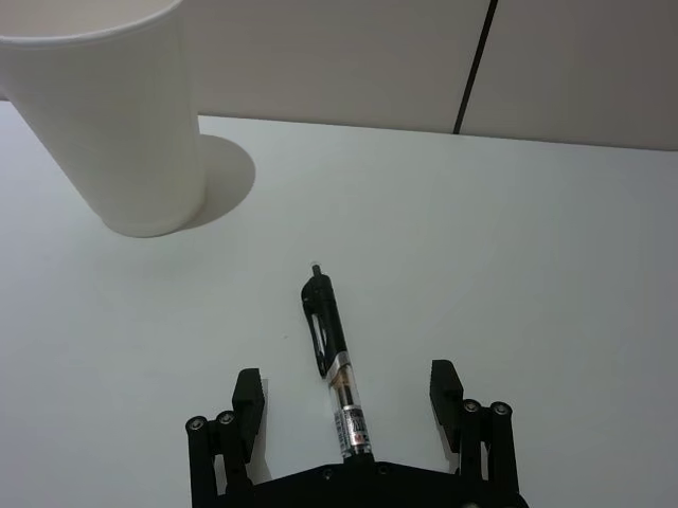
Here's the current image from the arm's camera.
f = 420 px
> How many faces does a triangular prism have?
Five
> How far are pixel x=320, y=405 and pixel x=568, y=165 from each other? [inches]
Around 9.2 in
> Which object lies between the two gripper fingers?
The black and clear pen
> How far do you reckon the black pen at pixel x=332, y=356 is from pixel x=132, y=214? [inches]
Around 5.2 in
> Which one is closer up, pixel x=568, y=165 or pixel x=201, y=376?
Pixel x=201, y=376
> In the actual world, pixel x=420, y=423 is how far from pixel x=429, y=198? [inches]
Around 5.4 in
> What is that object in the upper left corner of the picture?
It is a plain white cup.
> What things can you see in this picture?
A cup, a pen, a table, a wall and a gripper
